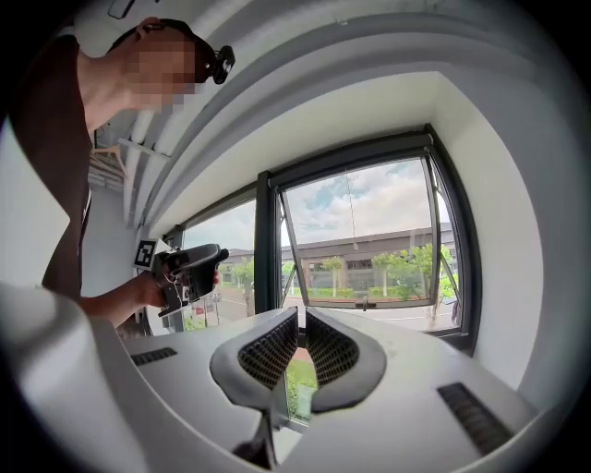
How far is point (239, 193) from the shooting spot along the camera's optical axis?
944 mm

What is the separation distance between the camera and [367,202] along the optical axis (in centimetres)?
65.9

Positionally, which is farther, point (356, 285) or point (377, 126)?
point (356, 285)

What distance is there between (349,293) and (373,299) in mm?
140

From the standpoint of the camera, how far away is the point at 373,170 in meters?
0.61

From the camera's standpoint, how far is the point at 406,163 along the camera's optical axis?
534 mm

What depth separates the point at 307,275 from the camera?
2.822 feet

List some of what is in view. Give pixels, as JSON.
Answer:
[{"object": "thin cord", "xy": [350, 212]}]

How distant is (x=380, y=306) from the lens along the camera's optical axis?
656 mm

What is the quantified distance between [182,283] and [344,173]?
728 millimetres

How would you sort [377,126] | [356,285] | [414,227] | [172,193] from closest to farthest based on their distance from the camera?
[377,126], [414,227], [356,285], [172,193]

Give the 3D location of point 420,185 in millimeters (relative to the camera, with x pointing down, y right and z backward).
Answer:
(-268, 603, -528)

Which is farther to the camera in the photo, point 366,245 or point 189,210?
point 189,210

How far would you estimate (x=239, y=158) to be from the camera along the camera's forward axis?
0.64 m

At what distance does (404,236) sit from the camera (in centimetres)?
60.4

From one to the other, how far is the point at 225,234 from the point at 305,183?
0.78 m

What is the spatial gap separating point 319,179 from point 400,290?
28.56 inches

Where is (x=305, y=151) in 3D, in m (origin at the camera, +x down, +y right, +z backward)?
(-0.445, 0.036, -0.630)
